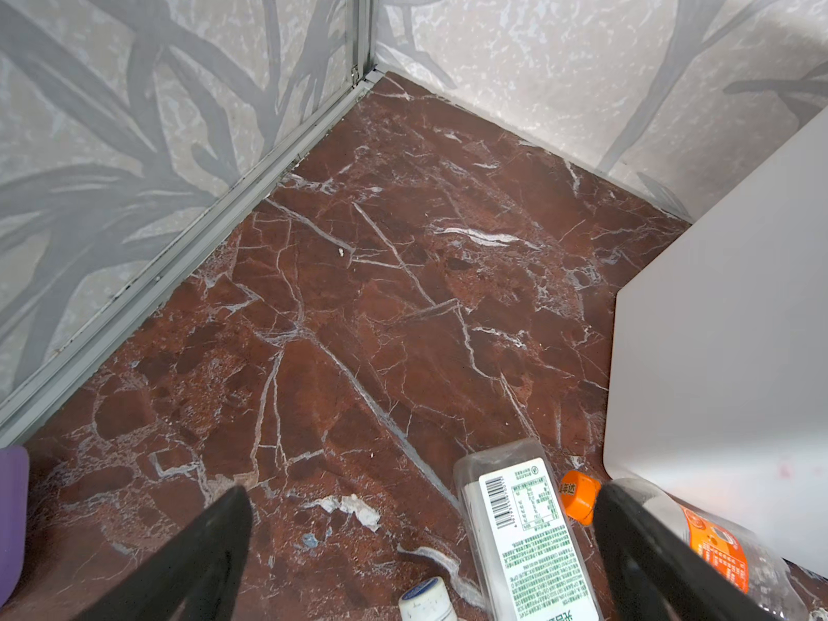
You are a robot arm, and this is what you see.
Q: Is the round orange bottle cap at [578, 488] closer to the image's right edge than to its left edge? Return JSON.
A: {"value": "yes"}
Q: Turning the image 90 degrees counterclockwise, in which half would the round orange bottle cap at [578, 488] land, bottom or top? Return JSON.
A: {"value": "top"}
